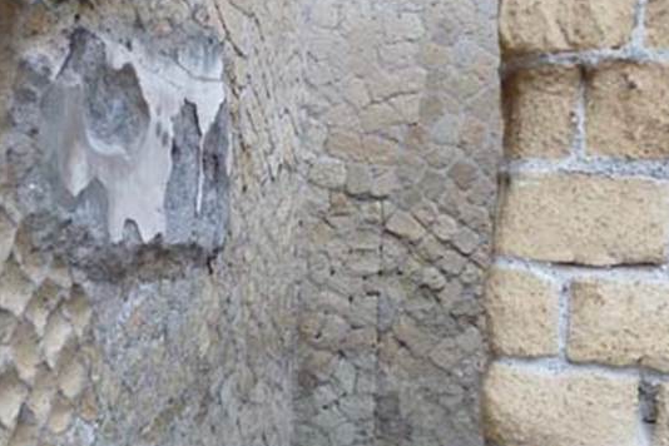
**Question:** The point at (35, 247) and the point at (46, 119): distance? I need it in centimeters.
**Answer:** around 27.1 cm

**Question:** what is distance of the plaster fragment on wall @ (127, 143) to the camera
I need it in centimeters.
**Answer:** around 291.9 cm

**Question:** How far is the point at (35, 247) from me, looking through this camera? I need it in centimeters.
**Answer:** around 264.2 cm

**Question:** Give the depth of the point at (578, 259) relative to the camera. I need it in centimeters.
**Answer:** around 180.0 cm

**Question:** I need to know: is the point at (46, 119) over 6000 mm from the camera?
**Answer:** no

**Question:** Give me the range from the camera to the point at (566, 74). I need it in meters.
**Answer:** around 1.795 m

